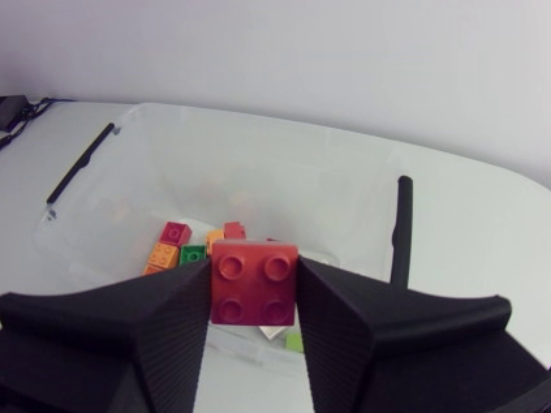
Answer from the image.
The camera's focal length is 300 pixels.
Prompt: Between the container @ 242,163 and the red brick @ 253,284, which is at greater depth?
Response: the container

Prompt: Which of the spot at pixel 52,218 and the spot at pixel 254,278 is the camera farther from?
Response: the spot at pixel 52,218

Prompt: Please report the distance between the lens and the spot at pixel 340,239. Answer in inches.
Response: 13.3 inches

